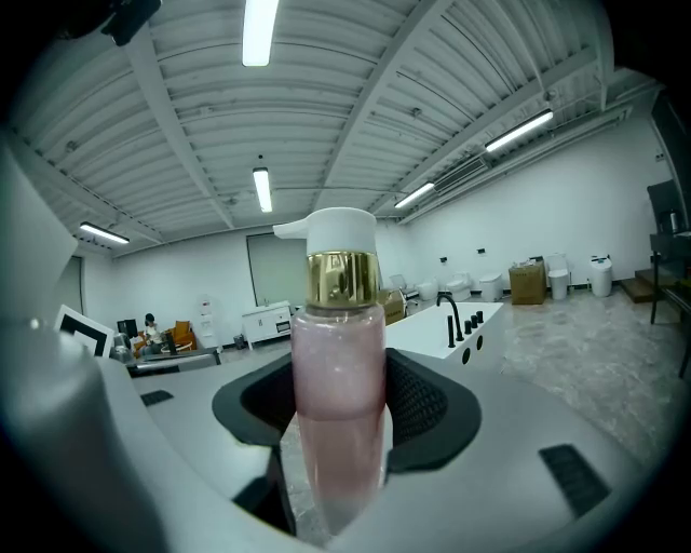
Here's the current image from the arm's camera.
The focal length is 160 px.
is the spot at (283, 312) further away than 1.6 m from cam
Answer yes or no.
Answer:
Yes
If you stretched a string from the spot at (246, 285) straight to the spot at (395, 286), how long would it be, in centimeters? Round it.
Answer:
Looks like 373 cm.
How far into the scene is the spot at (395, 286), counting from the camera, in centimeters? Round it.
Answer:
Around 428 cm.
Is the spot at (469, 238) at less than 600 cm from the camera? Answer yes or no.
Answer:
Yes
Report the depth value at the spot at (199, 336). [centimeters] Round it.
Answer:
Estimated at 267 cm.
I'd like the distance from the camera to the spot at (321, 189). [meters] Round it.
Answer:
Looks like 2.71 m.
